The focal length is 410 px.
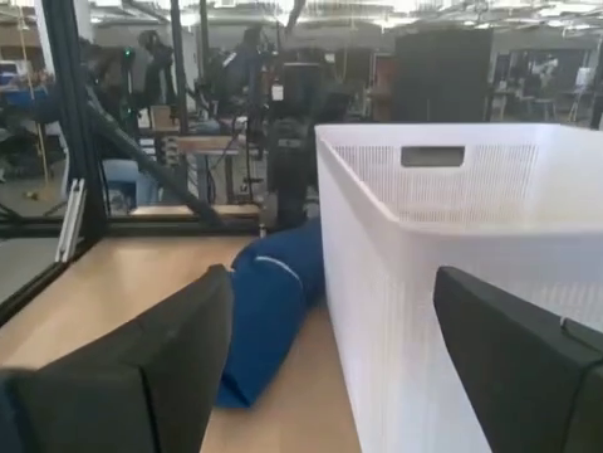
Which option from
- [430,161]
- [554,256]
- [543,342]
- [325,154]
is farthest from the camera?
[430,161]

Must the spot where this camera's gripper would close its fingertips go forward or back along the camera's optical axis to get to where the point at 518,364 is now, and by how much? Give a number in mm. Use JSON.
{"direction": "back", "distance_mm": 36}

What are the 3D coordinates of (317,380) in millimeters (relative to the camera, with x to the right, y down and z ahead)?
(15, 148, 390)

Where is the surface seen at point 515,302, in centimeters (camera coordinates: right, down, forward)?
(4.4, 1.6, 8.4)

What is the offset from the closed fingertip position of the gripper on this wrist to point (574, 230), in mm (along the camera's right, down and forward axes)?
(96, -17, 47)

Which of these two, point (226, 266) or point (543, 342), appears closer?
point (543, 342)

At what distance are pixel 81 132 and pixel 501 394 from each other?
754 mm

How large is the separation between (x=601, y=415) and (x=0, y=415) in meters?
0.072

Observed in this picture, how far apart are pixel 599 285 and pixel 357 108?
0.481m

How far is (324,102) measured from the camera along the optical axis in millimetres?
594

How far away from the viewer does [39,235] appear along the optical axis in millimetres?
730

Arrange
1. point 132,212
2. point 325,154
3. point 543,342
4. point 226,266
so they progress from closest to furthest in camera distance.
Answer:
point 543,342 → point 325,154 → point 226,266 → point 132,212

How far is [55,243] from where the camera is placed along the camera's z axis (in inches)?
27.79

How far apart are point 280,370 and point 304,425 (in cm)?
7.4

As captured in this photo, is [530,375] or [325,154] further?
[325,154]

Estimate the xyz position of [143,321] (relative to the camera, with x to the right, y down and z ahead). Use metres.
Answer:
(-0.029, 0.017, 0.074)

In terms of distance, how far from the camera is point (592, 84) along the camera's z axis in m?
3.865

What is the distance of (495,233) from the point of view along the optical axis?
6.14 inches

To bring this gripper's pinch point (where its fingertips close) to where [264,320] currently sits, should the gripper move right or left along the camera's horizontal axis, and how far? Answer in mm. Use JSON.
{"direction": "left", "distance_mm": 45}

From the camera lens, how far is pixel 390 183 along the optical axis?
49.9 cm

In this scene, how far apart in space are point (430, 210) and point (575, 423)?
470 millimetres

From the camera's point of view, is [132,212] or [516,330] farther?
[132,212]

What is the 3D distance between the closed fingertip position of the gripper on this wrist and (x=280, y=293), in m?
0.325

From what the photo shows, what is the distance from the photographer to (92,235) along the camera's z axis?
0.718m

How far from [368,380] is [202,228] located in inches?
21.56

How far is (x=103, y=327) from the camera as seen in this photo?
1.535 feet

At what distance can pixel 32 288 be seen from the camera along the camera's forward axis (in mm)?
549
